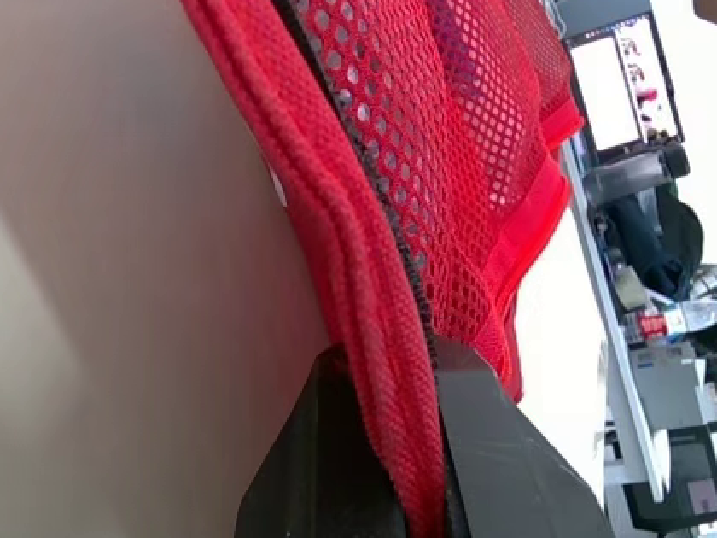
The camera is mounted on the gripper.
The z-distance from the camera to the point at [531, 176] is 18 cm.
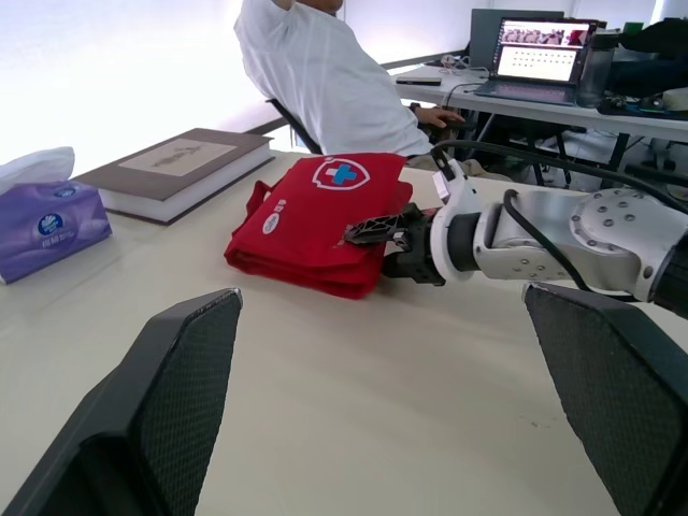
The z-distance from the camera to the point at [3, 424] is 28 cm.
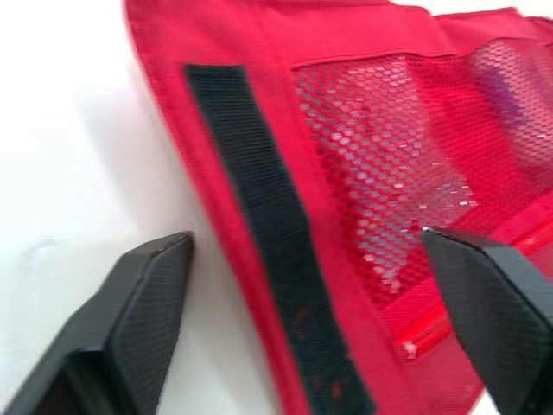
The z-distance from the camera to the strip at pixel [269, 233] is 10 cm.
